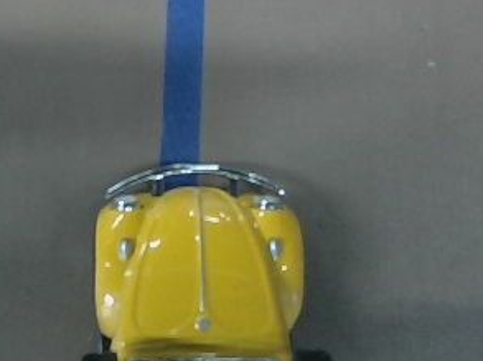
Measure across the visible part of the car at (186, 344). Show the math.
Physical size ≈ 3.6 cm
Opposite edges: (104, 345), (291, 344)
Size in the image = sqrt((291 - 104)^2 + (345 - 344)^2) = 187 px
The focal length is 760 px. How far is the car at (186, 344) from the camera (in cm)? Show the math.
Depth = focal length * physical size / size in the image = 760 * 3.6 / 187 = 14.6 cm
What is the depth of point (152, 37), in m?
0.203
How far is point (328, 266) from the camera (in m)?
0.192
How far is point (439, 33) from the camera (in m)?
0.205
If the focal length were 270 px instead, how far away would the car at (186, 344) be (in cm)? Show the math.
Depth = focal length * physical size / size in the image = 270 * 3.6 / 187 = 5.2 cm
